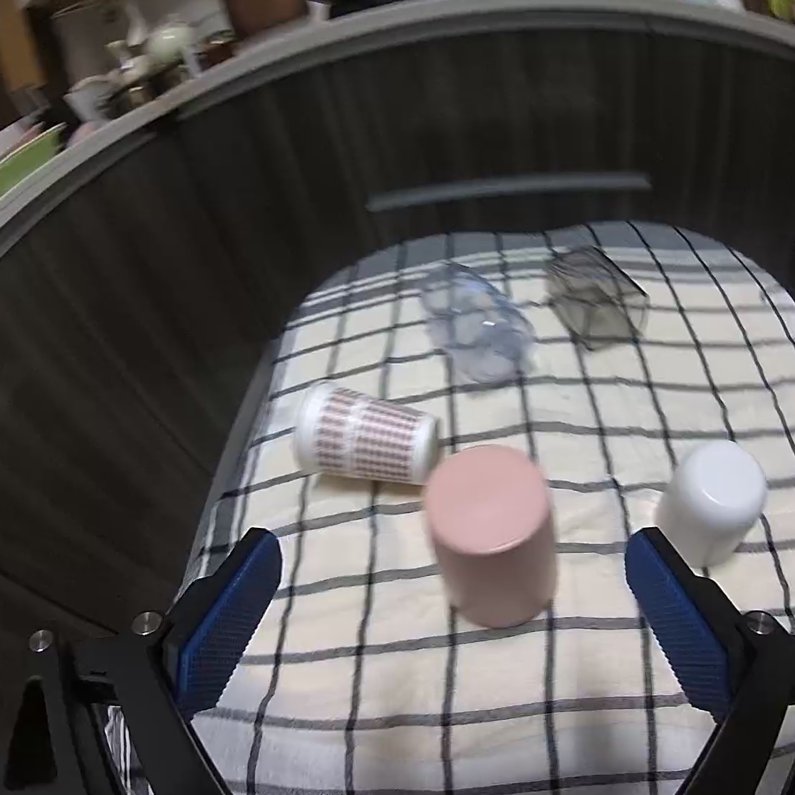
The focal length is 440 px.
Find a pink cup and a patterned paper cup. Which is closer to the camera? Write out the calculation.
Pink cup: at (491, 533), depth ≈ 17.9 cm
Patterned paper cup: at (365, 440), depth ≈ 29.0 cm
Depths: 17.9 < 29.0
Closer: pink cup
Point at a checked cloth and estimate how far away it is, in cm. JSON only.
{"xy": [529, 695], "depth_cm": 21.4}
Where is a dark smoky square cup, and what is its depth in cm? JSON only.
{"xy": [593, 301], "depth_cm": 35.3}
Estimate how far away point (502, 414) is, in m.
0.35
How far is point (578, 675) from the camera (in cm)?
21.7
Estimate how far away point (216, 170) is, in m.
0.74
